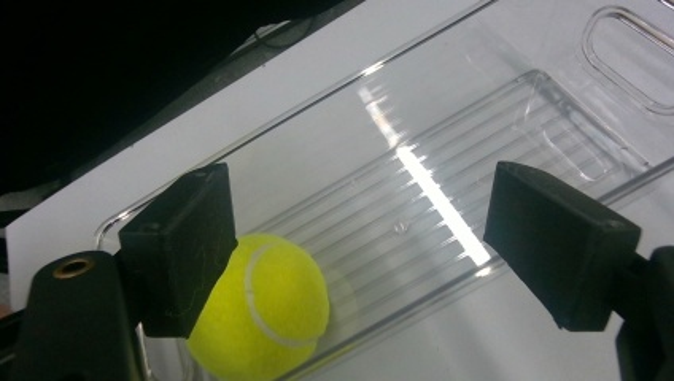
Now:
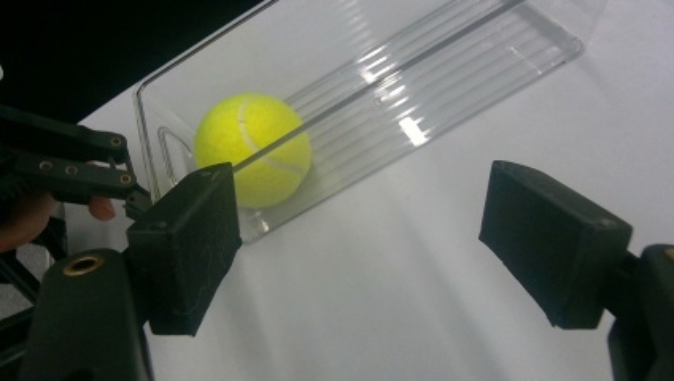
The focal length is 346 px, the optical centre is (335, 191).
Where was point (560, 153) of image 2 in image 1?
hidden
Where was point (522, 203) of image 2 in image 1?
on the gripper
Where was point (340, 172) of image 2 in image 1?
[366, 317]
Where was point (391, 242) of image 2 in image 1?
out of view
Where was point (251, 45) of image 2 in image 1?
[249, 126]
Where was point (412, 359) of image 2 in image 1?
out of view
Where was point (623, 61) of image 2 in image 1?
out of view
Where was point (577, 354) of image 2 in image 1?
out of view
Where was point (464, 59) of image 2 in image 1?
hidden
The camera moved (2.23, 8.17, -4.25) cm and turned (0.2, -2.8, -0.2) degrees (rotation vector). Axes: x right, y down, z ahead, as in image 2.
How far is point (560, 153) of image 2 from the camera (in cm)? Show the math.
Same point in image 1: hidden, so can't triangulate
Depth by eye: about 19.0 cm
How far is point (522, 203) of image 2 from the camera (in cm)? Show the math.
Same point in image 1: it moves with the camera, so can't triangulate
Depth by eye: about 8.6 cm
